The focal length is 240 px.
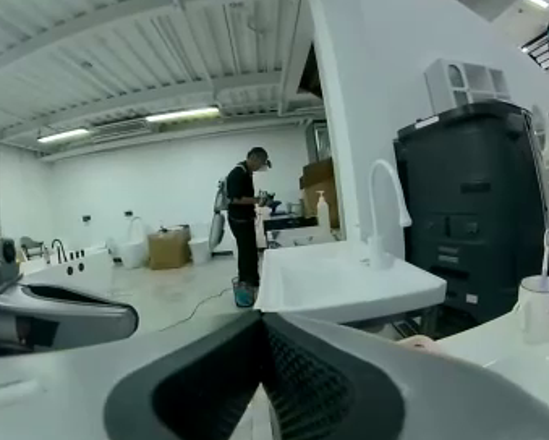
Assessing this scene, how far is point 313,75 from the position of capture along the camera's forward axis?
2.927 metres

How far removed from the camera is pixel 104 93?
9.293 ft

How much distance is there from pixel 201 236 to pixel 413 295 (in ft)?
13.828

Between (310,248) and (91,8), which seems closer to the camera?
(310,248)

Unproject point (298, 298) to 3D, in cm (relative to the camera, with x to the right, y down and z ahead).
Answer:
(6.1, 19.8, 60.8)

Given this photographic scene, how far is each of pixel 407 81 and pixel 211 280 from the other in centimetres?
332.5

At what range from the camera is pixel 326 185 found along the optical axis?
7.302ft

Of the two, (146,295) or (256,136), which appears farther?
(256,136)

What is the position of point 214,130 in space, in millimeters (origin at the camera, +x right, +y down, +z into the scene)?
(-1043, -1561, 4008)

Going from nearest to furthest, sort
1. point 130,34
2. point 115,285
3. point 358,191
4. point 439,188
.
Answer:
point 439,188 → point 358,191 → point 130,34 → point 115,285

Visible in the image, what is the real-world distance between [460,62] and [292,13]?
1699mm

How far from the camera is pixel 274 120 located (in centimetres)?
410.3

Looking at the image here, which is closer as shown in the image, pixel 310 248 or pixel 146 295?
pixel 310 248

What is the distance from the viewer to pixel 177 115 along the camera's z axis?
11.453 ft

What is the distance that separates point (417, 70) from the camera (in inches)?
77.63

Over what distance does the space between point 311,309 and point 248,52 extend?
120.02 inches

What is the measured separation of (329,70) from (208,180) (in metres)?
3.435

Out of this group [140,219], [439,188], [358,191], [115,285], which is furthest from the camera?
[140,219]

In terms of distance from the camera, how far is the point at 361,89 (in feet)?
3.599

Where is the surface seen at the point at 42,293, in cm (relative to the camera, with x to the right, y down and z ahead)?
(-19.2, 6.7, 15.5)

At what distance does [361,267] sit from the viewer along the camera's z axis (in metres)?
0.812

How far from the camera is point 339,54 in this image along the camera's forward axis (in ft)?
3.541

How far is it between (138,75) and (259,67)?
1.650 meters
